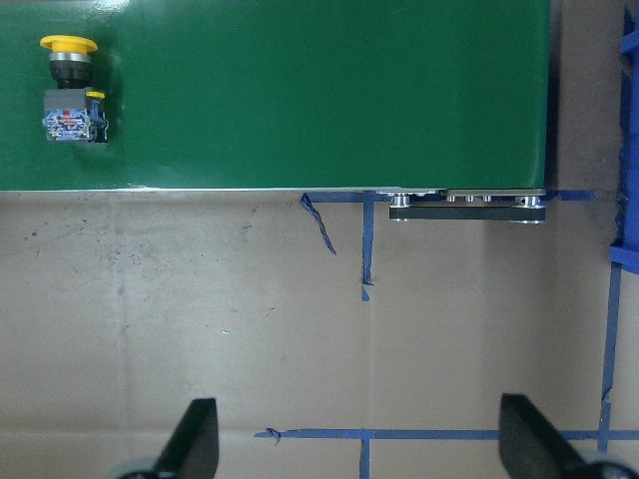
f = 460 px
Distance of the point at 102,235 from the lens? 45.7 centimetres
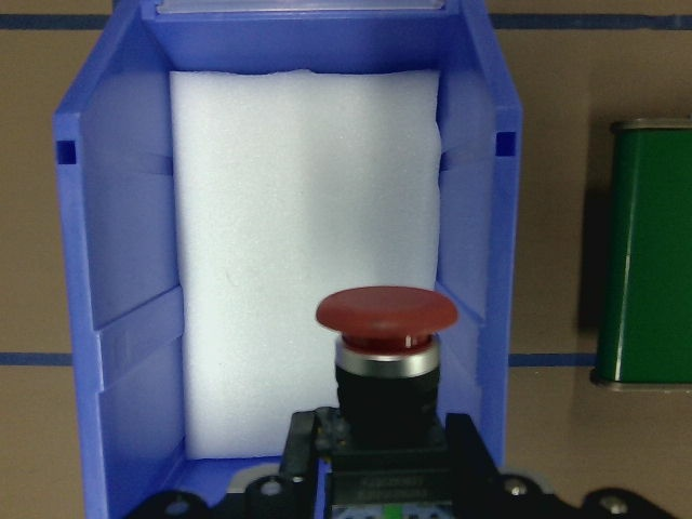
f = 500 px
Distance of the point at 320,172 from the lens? 32.2 centimetres
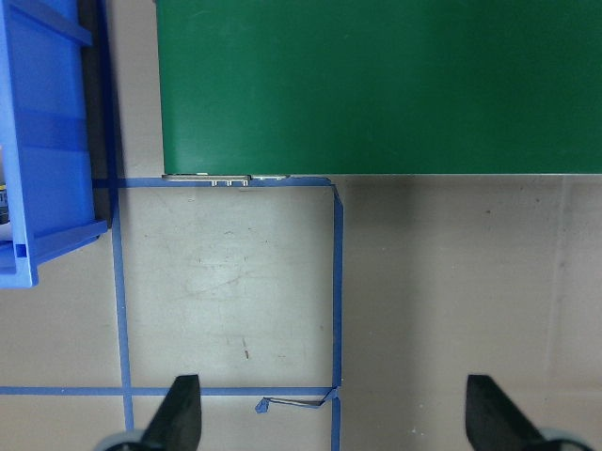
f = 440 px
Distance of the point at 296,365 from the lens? 49.5 centimetres
